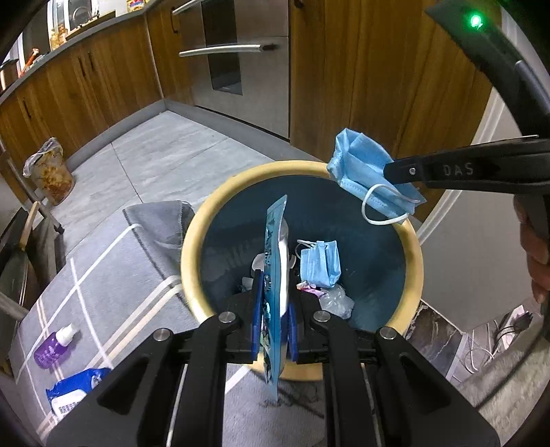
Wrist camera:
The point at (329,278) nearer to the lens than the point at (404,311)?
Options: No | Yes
No
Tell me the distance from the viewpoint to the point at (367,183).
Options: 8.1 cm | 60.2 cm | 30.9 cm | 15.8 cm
15.8 cm
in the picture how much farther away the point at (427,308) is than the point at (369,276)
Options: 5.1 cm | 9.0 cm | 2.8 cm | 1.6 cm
9.0 cm
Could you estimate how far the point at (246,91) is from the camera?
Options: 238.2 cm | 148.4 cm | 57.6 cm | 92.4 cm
57.6 cm
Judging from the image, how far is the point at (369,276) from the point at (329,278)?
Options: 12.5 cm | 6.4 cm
6.4 cm
